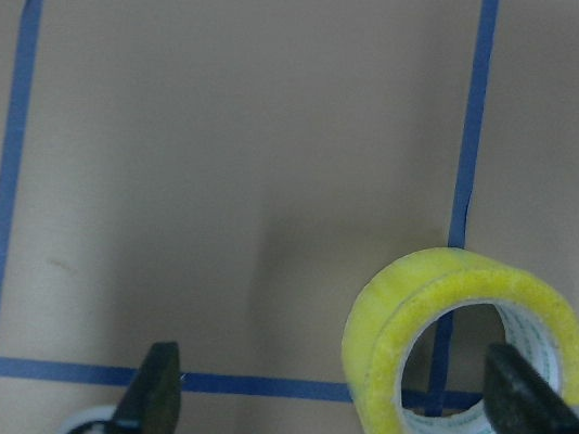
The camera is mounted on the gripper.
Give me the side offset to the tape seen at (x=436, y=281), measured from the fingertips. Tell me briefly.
Probably 5.5 centimetres to the right.
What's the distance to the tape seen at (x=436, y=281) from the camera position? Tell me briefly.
Looks like 23.1 centimetres.
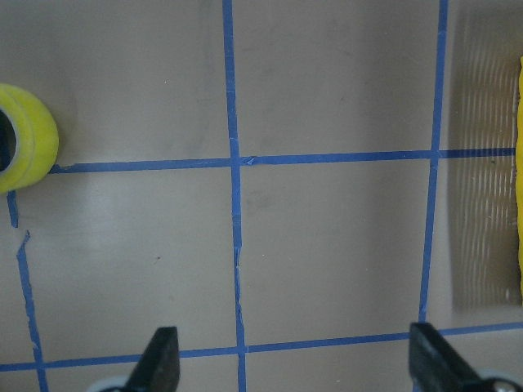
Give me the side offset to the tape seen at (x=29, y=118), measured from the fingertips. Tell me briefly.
Probably 23.9 centimetres to the left.
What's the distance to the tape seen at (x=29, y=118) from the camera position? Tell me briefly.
Looks like 36.8 centimetres.
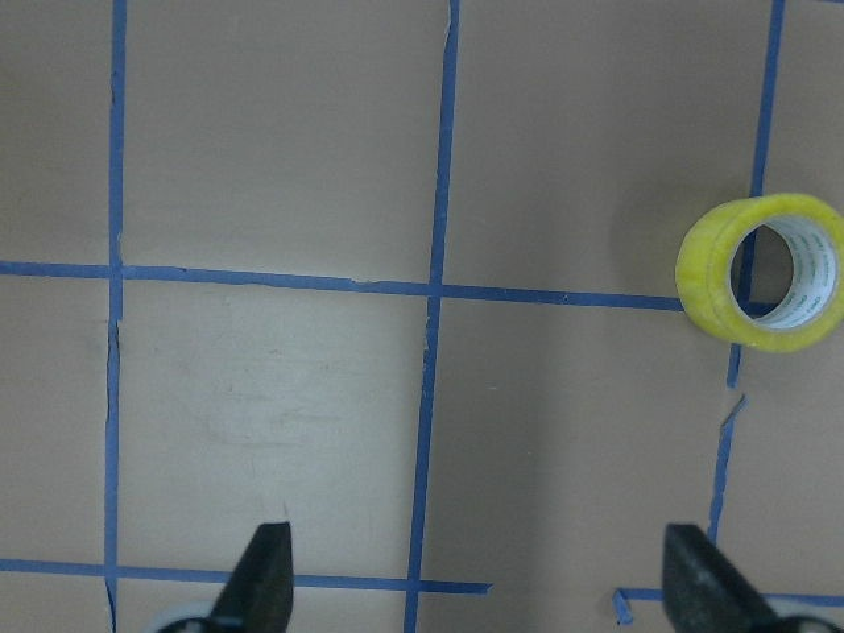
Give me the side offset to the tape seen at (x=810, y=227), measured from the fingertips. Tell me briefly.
Probably 25.8 centimetres to the right.
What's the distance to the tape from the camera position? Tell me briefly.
Looks like 43.2 centimetres.
